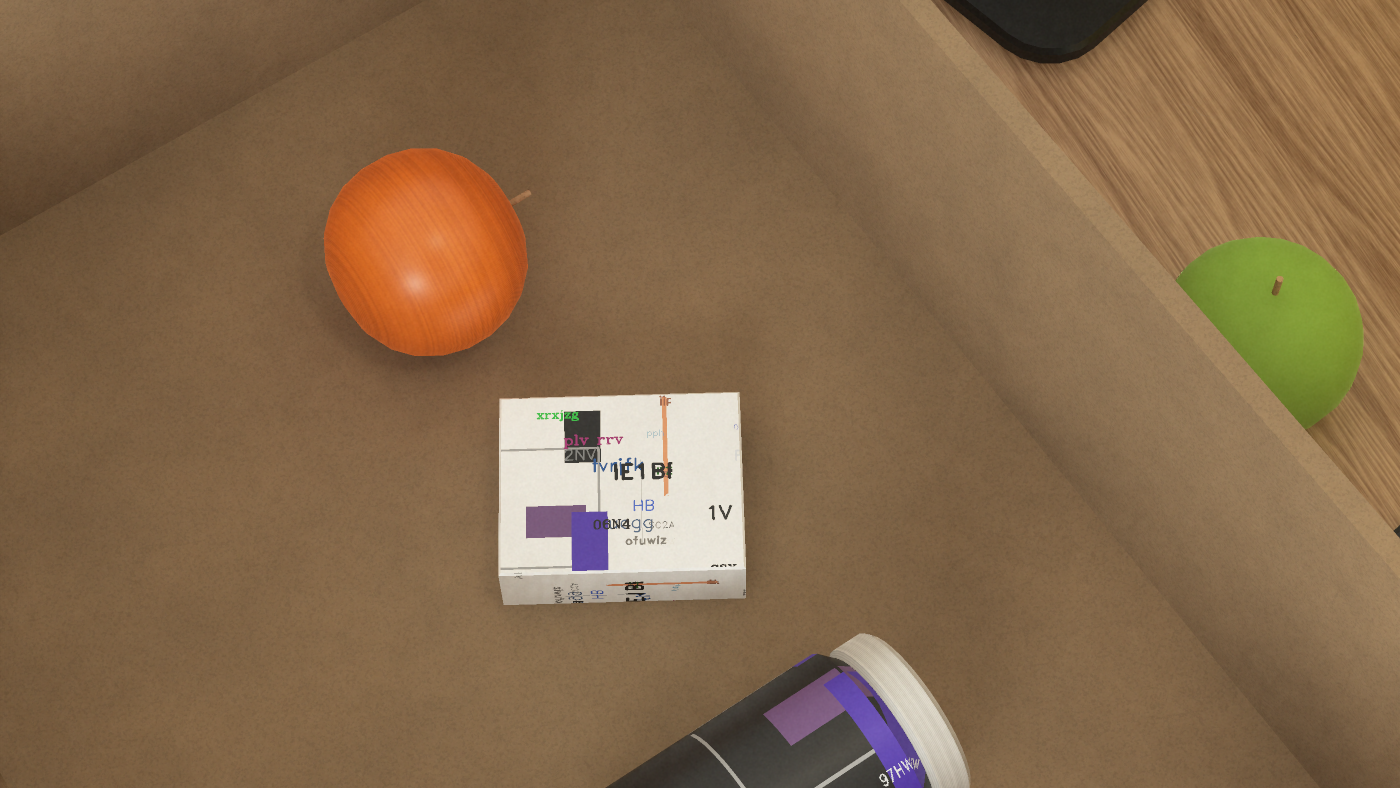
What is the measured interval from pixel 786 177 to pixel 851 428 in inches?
4.44

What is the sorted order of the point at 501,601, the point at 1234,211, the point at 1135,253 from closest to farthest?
the point at 1135,253 → the point at 501,601 → the point at 1234,211

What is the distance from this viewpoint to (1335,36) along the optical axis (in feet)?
3.823

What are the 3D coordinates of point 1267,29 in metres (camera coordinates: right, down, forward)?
(0.230, -0.148, 1.167)

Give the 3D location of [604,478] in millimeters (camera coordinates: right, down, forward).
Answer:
(-35, 31, 1041)

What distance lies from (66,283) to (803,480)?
11.67 inches

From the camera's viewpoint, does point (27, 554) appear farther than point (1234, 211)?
No

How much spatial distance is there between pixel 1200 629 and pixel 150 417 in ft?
1.307

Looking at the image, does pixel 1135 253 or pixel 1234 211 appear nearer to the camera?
pixel 1135 253

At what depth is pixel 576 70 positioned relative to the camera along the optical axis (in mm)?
1155

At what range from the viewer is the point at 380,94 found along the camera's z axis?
1.151 metres

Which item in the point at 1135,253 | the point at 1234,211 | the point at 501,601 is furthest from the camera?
the point at 1234,211

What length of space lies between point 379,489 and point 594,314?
0.108 meters

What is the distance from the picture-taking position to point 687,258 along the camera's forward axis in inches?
43.90

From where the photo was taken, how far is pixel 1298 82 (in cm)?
115.5

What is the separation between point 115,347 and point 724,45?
0.875ft

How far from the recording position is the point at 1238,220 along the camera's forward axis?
3.696ft

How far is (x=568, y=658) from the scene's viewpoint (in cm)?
104.0

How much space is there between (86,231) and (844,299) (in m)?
0.297

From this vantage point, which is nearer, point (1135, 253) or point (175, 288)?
point (1135, 253)

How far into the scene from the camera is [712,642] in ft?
3.419

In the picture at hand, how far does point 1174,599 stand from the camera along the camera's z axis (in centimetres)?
104.0

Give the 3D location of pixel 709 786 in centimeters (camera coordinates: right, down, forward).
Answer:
(0.3, 12.9, 94.2)
